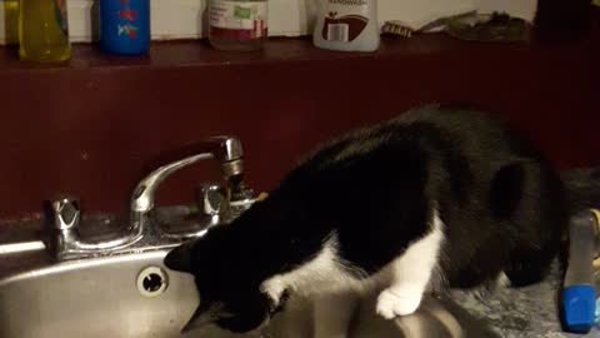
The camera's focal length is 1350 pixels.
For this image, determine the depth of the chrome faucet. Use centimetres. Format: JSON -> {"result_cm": 139}
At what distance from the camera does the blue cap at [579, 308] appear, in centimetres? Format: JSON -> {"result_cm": 132}
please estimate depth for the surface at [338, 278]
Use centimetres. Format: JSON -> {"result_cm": 135}
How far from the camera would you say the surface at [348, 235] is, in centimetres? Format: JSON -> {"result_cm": 132}
